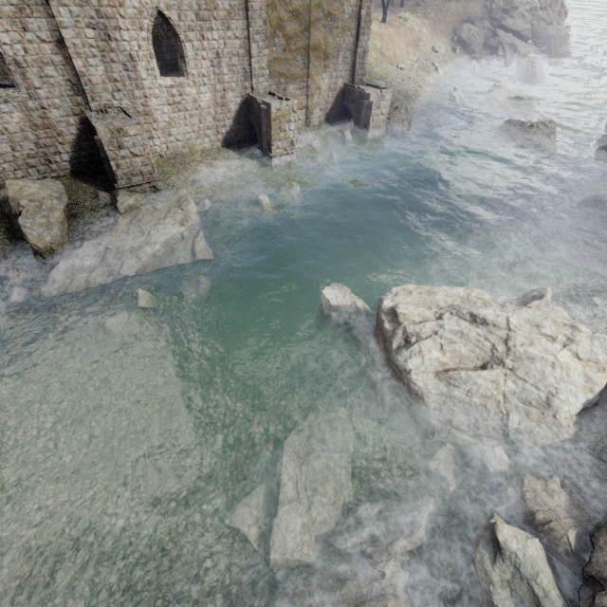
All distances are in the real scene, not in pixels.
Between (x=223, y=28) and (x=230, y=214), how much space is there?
11.0 metres

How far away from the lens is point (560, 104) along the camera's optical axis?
35688 mm

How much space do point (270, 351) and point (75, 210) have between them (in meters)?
13.2

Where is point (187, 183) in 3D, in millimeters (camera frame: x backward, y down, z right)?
(-18875, -7462, -7226)

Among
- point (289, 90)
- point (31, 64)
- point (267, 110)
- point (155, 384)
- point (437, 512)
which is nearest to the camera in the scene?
point (437, 512)

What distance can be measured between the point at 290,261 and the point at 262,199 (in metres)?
4.76

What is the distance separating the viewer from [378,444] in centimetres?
980

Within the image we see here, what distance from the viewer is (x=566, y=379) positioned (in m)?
8.80

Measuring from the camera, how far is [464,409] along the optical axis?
909cm

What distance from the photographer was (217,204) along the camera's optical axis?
59.7 feet

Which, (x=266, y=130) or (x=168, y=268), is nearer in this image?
(x=168, y=268)

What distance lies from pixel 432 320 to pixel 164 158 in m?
19.4

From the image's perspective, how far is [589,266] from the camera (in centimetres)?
1421

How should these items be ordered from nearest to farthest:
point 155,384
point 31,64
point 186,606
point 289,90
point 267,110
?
point 186,606
point 155,384
point 31,64
point 267,110
point 289,90

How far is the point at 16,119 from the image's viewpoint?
48.6 ft

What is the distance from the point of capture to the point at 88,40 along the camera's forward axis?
1459cm

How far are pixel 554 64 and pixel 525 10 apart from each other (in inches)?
464

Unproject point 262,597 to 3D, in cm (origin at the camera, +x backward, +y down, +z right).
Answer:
(-727, 705, -99)

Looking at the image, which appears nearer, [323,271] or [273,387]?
[273,387]

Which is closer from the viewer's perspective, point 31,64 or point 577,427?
point 577,427

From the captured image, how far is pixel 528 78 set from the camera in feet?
139

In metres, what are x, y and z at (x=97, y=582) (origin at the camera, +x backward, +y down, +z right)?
(-7.48, 6.89, -5.09)

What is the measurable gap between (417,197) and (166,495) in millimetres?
21158
